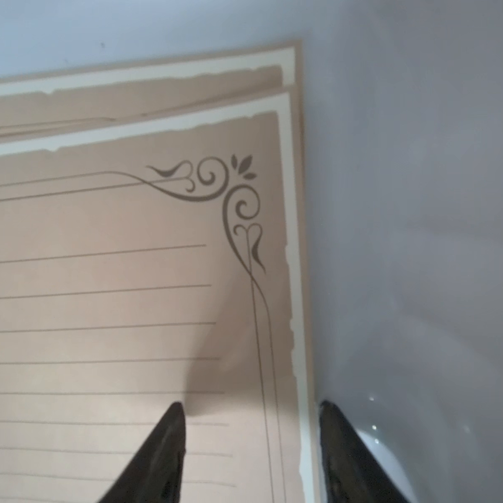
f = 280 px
[request] Estimate how much forward motion is left before the fingertips draw level with the paper seen at <227, 77>.
[reply] Approx. 23mm.
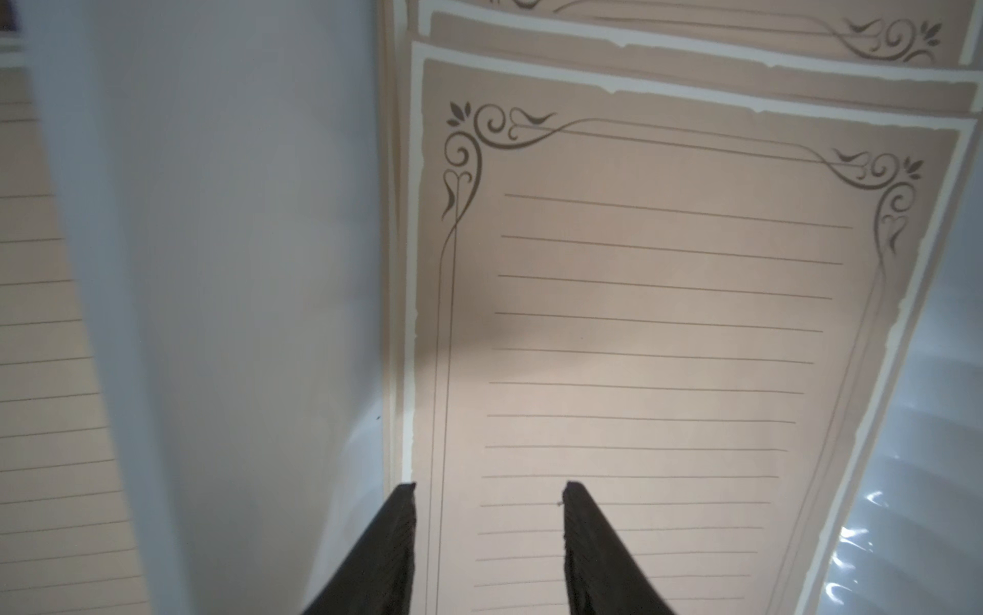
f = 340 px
[request] Estimate how much forward motion is left before the fingertips draw level with the paper seen at <670, 248>.
[reply] Approx. 51mm.
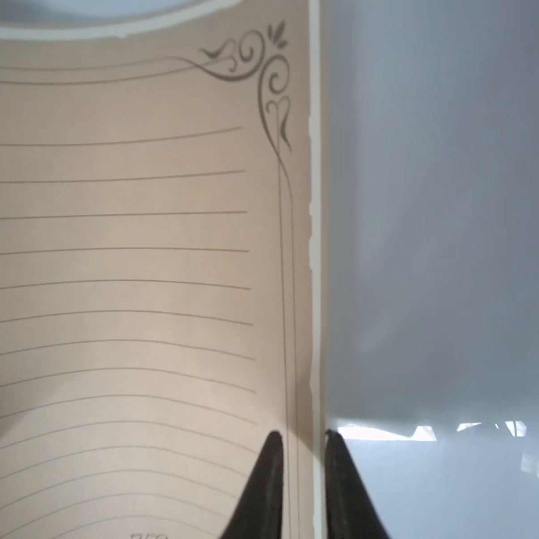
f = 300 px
[request] Estimate how much forward motion is left before the fingertips draw level with the paper seen at <97, 225>.
[reply] Approx. 33mm.
